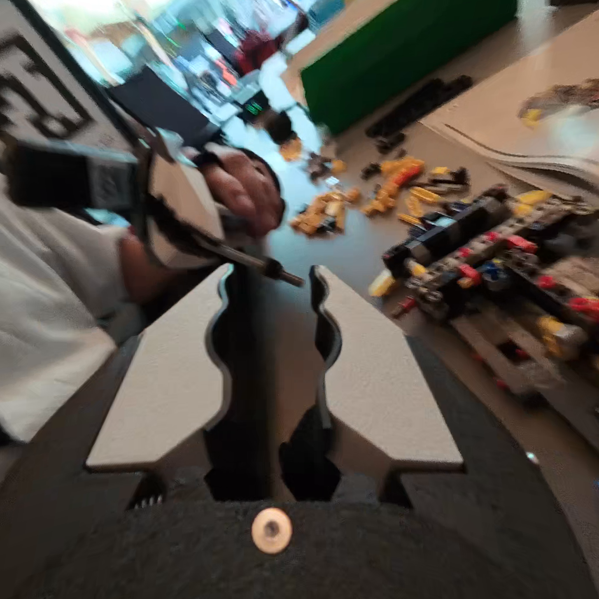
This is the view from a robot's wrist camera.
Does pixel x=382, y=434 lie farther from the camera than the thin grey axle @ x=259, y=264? No
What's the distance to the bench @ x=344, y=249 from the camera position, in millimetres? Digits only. 305
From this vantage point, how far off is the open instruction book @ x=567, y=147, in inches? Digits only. 9
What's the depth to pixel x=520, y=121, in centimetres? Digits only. 29
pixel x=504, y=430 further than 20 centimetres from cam No
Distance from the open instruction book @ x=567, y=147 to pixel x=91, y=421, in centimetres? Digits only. 28
